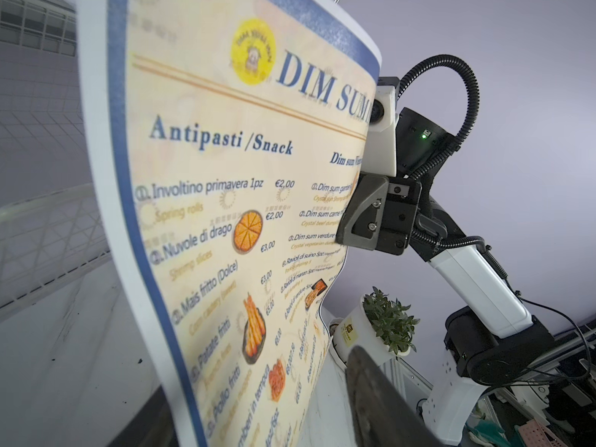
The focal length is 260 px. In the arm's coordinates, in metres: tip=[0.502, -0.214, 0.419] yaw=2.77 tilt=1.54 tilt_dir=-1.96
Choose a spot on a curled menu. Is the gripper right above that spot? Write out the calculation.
Curled menu: at (229, 83)
Spot straight below the gripper: (246, 395)
Offset right in the image ≈ -0.060 m
Offset up in the image ≈ 0.026 m
Image right, in the arm's axes = (cos(yaw), sin(yaw)) = (cos(2.77), sin(2.77)) = (-0.932, 0.363)
Image up, in the arm's axes = (-sin(yaw), cos(yaw)) = (-0.363, -0.932)
Move = offset right × image right + offset up × image up = -0.060 × (-0.932, 0.363) + 0.026 × (-0.363, -0.932) = (0.046, -0.046) m
Goal = tip + move = (0.502, -0.214) + (0.046, -0.046) = (0.548, -0.260) m
Distance to move = √(0.046² + (-0.046)²) = 0.065 m
Lined up (within 0.02 m)? 0.065 ≥ 0.02, so no
